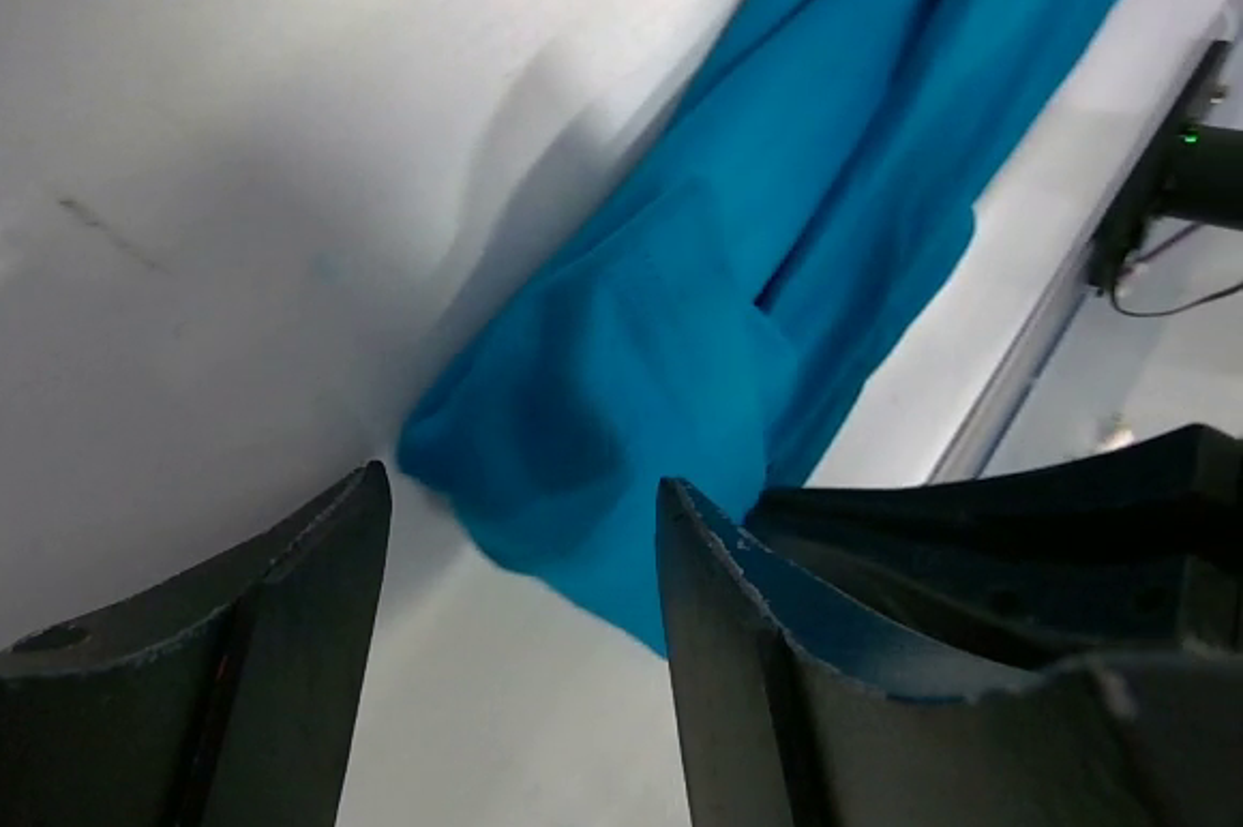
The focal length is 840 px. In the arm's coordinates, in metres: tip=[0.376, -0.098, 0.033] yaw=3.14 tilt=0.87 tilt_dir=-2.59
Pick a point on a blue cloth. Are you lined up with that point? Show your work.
Blue cloth: pixel (697, 339)
Spot straight below the gripper: (492, 476)
Gap right in the picture ≈ 0.050 m
Gap up in the picture ≈ 0.015 m
Picture right, in the arm's axes = (cos(yaw), sin(yaw)) = (cos(3.14), sin(3.14)) = (-1.000, 0.002)
Picture up, in the arm's axes = (-sin(yaw), cos(yaw)) = (-0.002, -1.000)
Move = gap right × picture right + gap up × picture up = 0.050 × (-1.000, 0.002) + 0.015 × (-0.002, -1.000) = (-0.050, -0.015) m
New position = tip + move = (0.376, -0.098) + (-0.050, -0.015) = (0.326, -0.113) m
Distance to move = √((-0.050)² + (-0.015)²) = 0.052 m
Lined up (within 0.02 m)? 0.052 ≥ 0.02, so no
